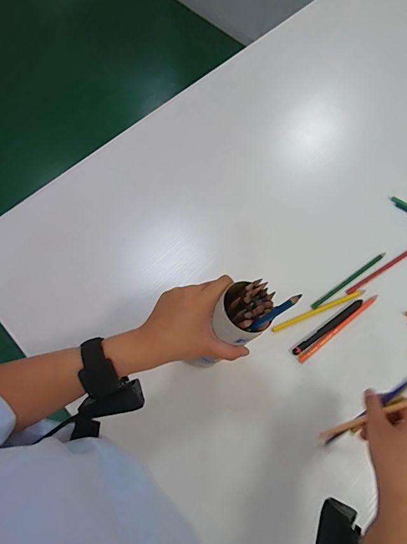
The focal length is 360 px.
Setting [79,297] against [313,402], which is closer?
[313,402]

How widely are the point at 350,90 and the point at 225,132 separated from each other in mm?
298

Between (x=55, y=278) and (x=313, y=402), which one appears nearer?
(x=313, y=402)

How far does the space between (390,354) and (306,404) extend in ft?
0.497

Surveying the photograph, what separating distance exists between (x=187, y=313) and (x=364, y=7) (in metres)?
0.885

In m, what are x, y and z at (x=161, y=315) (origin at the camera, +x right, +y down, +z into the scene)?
(-0.048, 0.049, 0.404)

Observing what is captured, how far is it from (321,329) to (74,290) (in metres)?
0.468

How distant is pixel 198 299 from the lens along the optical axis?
40.2 centimetres

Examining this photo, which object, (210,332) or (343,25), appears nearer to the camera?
(210,332)

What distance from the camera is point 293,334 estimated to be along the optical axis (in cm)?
54.0

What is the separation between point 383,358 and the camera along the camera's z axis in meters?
0.533

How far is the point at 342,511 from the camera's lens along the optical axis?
37.0 centimetres

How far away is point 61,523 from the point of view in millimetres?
239

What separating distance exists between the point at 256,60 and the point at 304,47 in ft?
0.387

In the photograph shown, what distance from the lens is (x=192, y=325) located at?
39.8cm

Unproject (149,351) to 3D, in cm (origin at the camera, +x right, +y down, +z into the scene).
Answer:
(-5.9, 8.6, 38.6)

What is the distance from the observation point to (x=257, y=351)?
53.0 centimetres

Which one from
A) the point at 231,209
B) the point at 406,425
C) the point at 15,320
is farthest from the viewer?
the point at 231,209

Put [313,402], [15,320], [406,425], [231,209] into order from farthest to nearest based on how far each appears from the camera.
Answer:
[231,209] > [15,320] > [313,402] > [406,425]

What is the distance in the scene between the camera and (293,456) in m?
0.486

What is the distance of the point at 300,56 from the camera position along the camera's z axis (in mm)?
777

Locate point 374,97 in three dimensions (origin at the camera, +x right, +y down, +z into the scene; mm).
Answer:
(370, -376, 768)

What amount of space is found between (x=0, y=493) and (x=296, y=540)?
15.07 inches
